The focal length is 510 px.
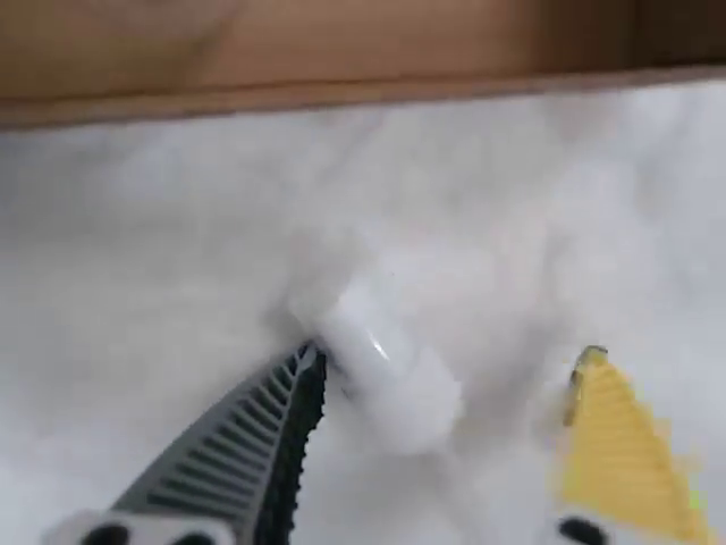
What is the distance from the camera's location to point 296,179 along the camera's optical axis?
13.0 centimetres

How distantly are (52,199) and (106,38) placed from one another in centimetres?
4.0

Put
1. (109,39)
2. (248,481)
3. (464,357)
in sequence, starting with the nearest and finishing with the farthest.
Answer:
(248,481), (109,39), (464,357)

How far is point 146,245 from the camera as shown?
13.1 cm

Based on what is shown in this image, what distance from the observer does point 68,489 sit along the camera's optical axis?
14.7 cm

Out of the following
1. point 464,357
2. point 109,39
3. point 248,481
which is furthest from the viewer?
point 464,357

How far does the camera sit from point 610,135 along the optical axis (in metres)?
0.14

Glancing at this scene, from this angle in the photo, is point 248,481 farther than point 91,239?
No

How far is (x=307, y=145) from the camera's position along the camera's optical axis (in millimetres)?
128

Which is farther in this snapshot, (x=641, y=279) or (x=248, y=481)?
(x=641, y=279)

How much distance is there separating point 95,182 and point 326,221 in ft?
0.19

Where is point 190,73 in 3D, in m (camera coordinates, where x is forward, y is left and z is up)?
(0.120, 0.041, 0.047)

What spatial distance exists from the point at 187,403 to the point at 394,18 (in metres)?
0.11

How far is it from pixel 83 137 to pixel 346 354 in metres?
0.08

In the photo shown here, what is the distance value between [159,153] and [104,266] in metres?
0.03

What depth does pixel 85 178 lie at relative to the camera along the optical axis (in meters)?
0.12

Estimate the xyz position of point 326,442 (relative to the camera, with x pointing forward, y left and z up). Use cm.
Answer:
(15.4, 1.2, -5.0)

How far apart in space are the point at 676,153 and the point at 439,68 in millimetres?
69

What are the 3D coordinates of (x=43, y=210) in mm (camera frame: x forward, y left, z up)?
(126, 79, 16)

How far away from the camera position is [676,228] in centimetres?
14.4

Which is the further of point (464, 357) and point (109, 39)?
point (464, 357)

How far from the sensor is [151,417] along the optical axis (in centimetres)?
14.3

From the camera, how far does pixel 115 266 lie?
0.13 m
